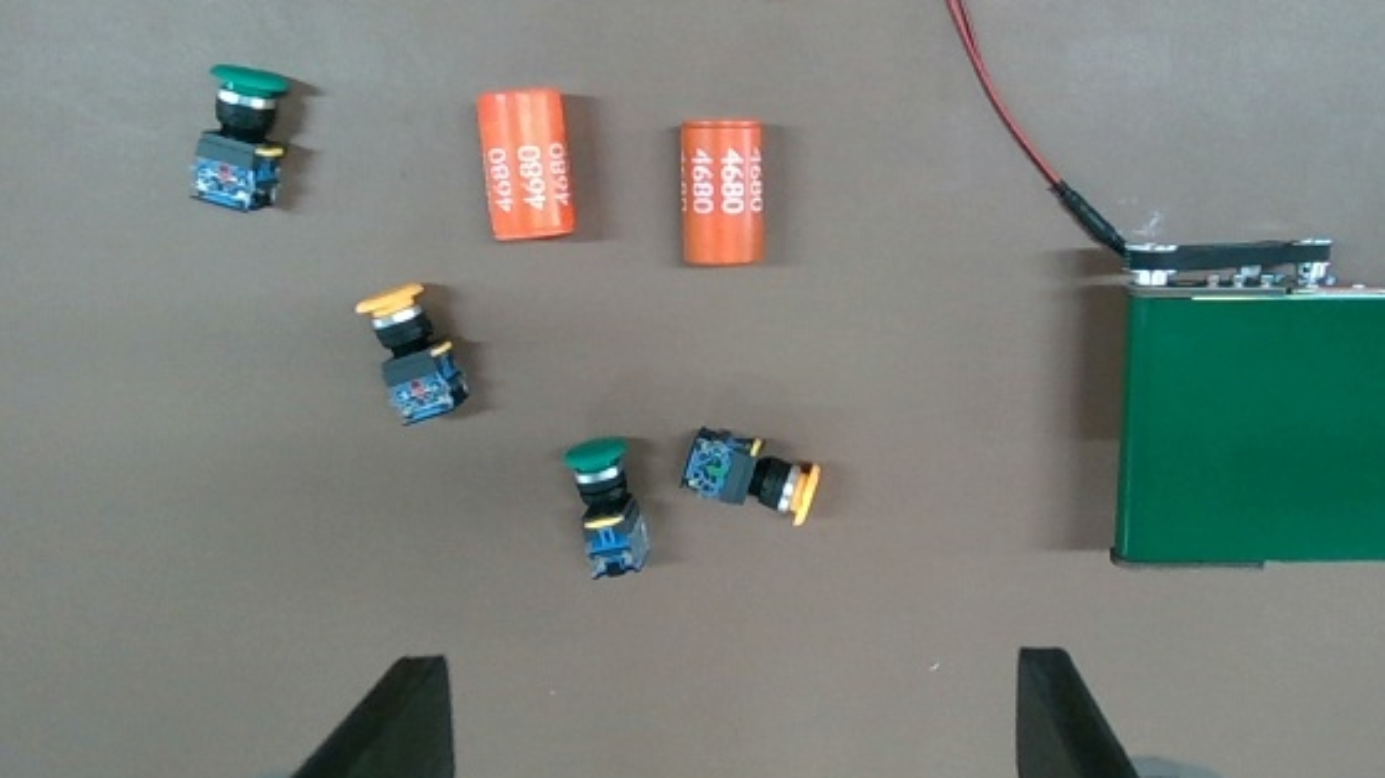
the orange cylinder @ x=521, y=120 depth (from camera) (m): 0.522
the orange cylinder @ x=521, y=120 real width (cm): 4.5
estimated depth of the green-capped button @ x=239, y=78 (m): 0.536
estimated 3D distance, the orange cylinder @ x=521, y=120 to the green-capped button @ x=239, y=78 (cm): 16.7
